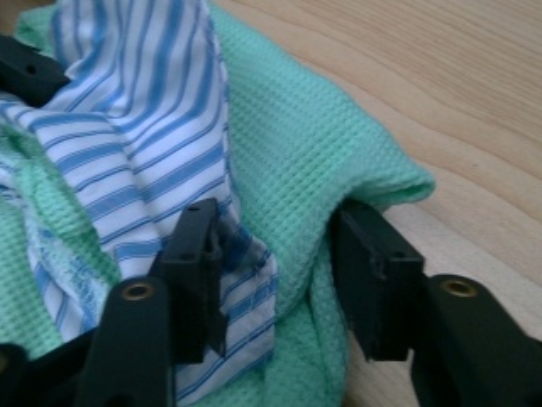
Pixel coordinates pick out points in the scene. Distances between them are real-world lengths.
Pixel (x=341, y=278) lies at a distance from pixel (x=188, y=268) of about 3.5 centimetres.
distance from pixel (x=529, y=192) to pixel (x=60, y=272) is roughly 14.1 centimetres
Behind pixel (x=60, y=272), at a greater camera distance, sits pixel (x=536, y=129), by 4.7 centimetres.
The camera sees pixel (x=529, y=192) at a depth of 12.4 centimetres.
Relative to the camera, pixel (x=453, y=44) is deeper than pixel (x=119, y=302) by 9.0 centimetres.
